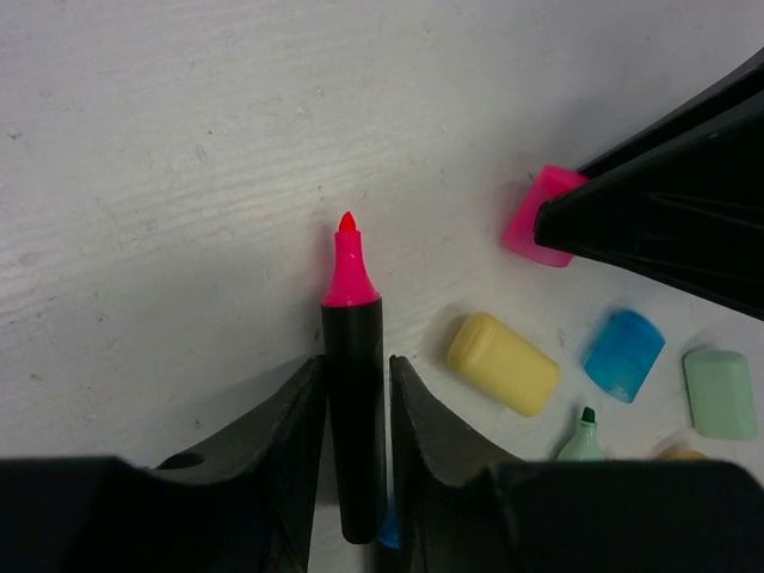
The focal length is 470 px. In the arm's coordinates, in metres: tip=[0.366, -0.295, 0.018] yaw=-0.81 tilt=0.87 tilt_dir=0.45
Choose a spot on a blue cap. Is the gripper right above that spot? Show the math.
Blue cap: at (627, 346)
Going straight down, the gripper lands at: (363, 367)
Error right in the image: about 0.112 m
Error up in the image: about 0.001 m
Image right, in the arm's axes = (cos(yaw), sin(yaw)) = (cos(-0.81), sin(-0.81)) = (0.689, -0.724)
Image up, in the arm's axes = (-sin(yaw), cos(yaw)) = (0.724, 0.689)
Move = error right * image right + error up * image up = 0.112 * (0.689, -0.724) + 0.001 * (0.724, 0.689) = (0.078, -0.080) m
New position = tip + move = (0.366, -0.295) + (0.078, -0.080) = (0.444, -0.375) m
Length of the move = sqrt(0.078^2 + (-0.080)^2) = 0.112 m
Lined up (within 0.02 m)? 0.112 >= 0.02, so no
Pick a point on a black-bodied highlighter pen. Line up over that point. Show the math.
Black-bodied highlighter pen: at (351, 307)
Going straight down, the gripper lands at: (363, 367)
Error right in the image: about -0.008 m
Error up in the image: about 0.020 m
Image right, in the arm's axes = (cos(yaw), sin(yaw)) = (cos(-0.81), sin(-0.81)) = (0.689, -0.724)
Image up, in the arm's axes = (-sin(yaw), cos(yaw)) = (0.724, 0.689)
Move = error right * image right + error up * image up = -0.008 * (0.689, -0.724) + 0.020 * (0.724, 0.689) = (0.009, 0.020) m
New position = tip + move = (0.366, -0.295) + (0.009, 0.020) = (0.375, -0.275) m
Length of the move = sqrt(0.009^2 + 0.020^2) = 0.022 m
Lined up already (within 0.02 m)? 0.022 >= 0.02, so no
